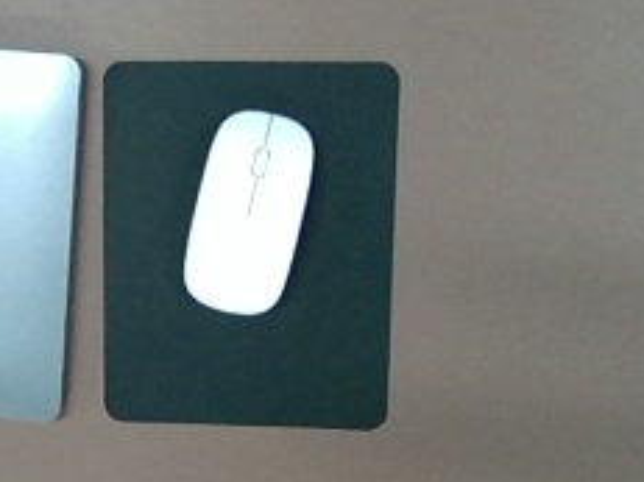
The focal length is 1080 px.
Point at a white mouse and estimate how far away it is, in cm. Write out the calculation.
Pixel: (260, 160)
Endpoints: (226, 309), (272, 114)
Size in pixels = sqrt((272 - 226)**2 + (309 - 114)**2) = 200 px
True size ~ 11.0 cm
Depth = focal length * true size / size in pixels = 1080 * 11.0 / 200 = 59.4 cm
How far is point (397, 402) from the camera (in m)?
0.621
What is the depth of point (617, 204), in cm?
59.3
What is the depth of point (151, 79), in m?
0.605
